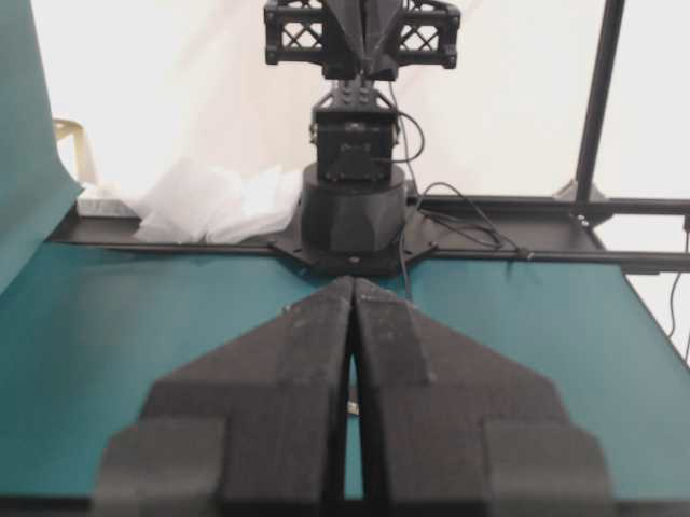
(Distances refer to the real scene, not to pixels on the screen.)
A straight line from point <317, 242> to point <536, 276> would be 229 mm long.
Going straight from point <478, 75> to point <194, 203> covers 501 mm.
The distance between the camera and point <536, 276> comes out to 708 mm.
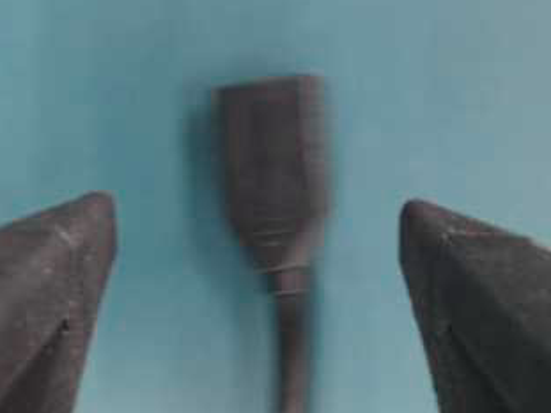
A straight line from point <185, 353> to point <406, 319> would be 39 mm long.
Going straight from point <243, 124> to point <52, 188> covers 36 mm.
The distance between the camera and point <406, 319> comes out to 195 mm.
